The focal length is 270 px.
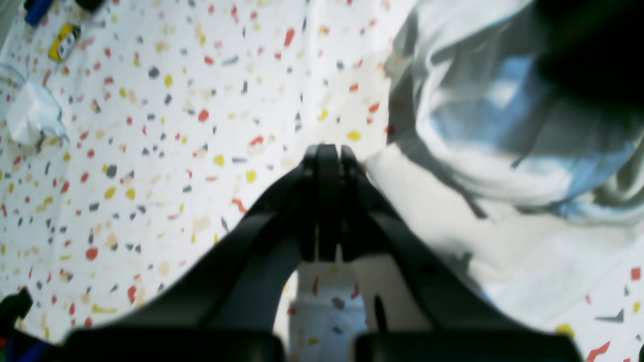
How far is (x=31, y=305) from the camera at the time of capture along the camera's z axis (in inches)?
10.74

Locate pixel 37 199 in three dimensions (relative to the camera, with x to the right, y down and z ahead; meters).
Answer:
(-0.322, 0.017, 0.298)

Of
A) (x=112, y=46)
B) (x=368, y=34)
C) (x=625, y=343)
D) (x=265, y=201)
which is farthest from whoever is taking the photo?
(x=112, y=46)

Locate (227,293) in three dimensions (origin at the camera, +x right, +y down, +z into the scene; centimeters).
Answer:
(-2.1, 2.3, 5.6)

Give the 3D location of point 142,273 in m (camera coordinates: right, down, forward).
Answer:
(-0.172, 0.084, 0.253)

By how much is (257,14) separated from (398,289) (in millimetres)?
303

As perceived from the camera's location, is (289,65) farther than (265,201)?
Yes

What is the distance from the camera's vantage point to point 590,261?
0.18 m

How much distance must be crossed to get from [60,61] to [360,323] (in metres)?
0.45

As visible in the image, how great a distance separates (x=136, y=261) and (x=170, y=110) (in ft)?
0.50

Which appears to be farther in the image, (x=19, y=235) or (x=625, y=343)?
(x=19, y=235)

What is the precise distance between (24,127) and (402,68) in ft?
1.30

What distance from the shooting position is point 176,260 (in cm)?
24.8

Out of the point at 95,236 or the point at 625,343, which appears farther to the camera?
the point at 95,236

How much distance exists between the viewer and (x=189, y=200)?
0.26 meters

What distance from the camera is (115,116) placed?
295 mm

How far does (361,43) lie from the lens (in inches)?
9.61

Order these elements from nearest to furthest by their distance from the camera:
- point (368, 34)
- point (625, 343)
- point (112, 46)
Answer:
point (625, 343)
point (368, 34)
point (112, 46)

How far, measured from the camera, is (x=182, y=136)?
0.889 feet

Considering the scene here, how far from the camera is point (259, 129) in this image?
0.830ft

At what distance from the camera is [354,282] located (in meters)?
0.21

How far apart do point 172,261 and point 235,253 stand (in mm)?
224

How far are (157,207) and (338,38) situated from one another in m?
0.23
